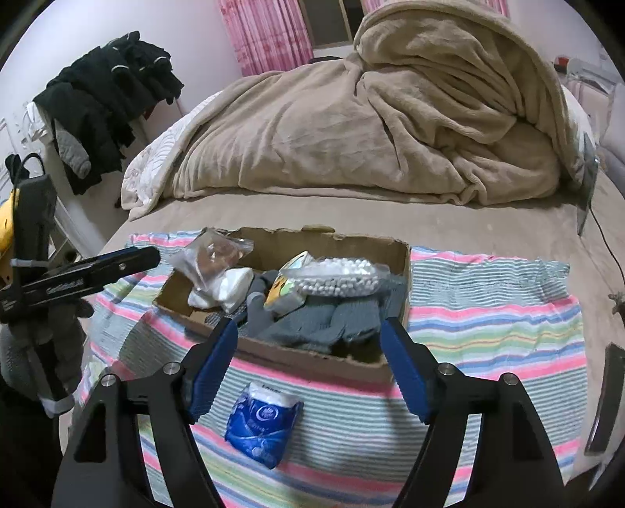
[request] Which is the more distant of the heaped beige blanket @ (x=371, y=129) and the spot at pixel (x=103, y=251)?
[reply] The spot at pixel (x=103, y=251).
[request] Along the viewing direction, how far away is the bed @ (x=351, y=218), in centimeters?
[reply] 38.9 cm.
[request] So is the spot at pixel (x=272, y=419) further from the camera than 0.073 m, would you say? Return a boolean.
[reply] True
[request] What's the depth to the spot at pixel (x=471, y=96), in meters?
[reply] 0.251 m.
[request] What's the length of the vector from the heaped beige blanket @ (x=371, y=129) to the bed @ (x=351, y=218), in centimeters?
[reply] 15.9 cm.
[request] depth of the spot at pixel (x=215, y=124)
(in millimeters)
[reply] 544 mm.
